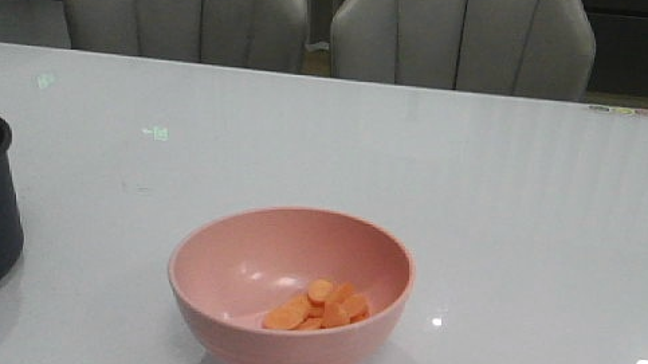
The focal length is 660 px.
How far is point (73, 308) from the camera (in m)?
0.411
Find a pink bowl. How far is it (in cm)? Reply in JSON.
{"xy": [247, 262], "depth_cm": 41.2}
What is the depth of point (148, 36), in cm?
132.8
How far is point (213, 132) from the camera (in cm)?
69.0
